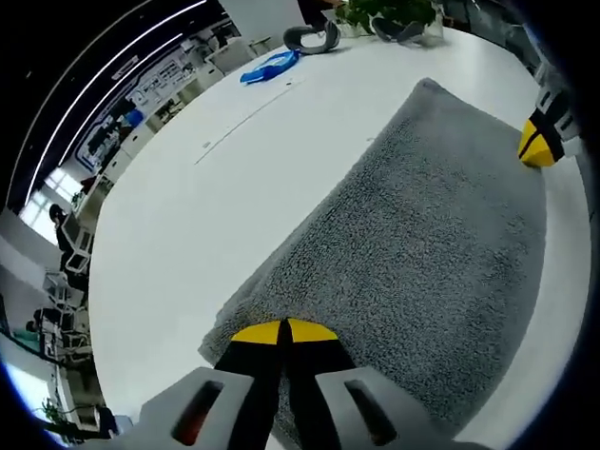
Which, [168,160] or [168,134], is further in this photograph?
[168,134]

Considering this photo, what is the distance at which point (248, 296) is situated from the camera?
0.399 ft

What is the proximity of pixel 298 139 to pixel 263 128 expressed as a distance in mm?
74

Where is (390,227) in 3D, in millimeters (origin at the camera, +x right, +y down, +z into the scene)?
(55, 2, 114)

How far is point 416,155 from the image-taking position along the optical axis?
13.0 cm

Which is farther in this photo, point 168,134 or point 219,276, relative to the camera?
point 168,134

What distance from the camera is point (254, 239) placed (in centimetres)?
16.7

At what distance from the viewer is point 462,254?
9.1cm

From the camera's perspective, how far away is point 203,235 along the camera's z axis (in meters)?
0.192

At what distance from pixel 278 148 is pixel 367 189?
13.1 centimetres

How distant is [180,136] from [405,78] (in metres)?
0.513

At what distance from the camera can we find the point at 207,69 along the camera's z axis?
1.688m

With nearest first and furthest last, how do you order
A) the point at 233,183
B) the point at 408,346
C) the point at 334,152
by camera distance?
the point at 408,346
the point at 334,152
the point at 233,183

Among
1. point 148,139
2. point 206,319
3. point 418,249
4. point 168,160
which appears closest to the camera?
point 418,249

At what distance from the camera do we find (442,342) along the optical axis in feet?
0.242

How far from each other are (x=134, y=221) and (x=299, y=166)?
1.094 ft

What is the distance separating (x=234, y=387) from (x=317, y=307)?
6.6cm

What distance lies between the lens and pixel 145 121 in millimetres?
1679

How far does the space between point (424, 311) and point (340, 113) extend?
0.747ft

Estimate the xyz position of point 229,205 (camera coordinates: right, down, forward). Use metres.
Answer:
(-0.073, -0.020, 0.200)

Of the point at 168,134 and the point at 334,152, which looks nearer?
the point at 334,152

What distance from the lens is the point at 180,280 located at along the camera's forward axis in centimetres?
17.5

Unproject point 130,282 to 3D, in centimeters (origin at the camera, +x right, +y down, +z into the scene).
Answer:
(-24.8, 8.3, 20.9)
